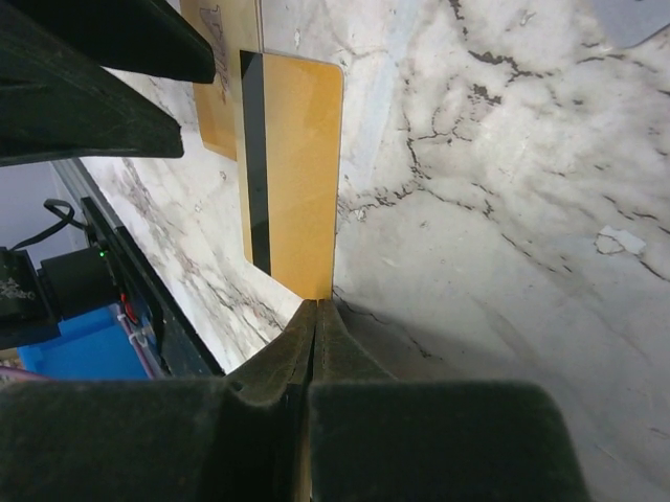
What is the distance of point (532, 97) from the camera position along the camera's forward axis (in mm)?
77

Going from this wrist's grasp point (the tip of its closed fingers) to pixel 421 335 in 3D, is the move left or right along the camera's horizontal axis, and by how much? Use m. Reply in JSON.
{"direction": "right", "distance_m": 0.030}

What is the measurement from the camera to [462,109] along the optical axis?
88 mm

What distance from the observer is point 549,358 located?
0.091 m

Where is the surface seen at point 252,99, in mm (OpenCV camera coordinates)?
(-30, -54, 143)

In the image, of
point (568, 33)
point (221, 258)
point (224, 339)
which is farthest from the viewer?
point (224, 339)

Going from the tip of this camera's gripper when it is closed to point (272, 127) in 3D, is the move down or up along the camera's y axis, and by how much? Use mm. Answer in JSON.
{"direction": "up", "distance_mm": 63}

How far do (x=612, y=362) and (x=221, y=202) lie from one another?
16.5 cm

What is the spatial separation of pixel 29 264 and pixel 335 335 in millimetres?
397

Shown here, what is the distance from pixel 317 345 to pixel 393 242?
3.7cm

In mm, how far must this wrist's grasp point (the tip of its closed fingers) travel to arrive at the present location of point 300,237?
26

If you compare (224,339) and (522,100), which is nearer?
(522,100)

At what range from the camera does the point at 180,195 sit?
234mm

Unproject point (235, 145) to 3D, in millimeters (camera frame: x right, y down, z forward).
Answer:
(-41, -43, 164)

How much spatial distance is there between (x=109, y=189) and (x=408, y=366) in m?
0.343

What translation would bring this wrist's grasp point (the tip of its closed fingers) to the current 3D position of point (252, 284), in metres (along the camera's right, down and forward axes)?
(-0.035, -0.004, 0.048)

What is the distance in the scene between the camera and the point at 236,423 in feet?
0.130

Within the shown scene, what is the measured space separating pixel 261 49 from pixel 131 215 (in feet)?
0.834

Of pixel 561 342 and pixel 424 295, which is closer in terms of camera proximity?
pixel 561 342

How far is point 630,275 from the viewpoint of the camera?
2.89 inches

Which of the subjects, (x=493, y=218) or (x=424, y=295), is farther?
(x=424, y=295)

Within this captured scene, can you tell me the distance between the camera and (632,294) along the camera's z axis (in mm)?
74

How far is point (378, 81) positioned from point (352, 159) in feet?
0.077

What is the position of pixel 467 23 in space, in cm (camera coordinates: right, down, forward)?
(2.6, -4.6, 8.1)

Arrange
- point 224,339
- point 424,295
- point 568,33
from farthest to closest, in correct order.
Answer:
point 224,339 → point 424,295 → point 568,33

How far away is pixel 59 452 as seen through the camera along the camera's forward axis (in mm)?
30

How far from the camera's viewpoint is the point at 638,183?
6.8 centimetres
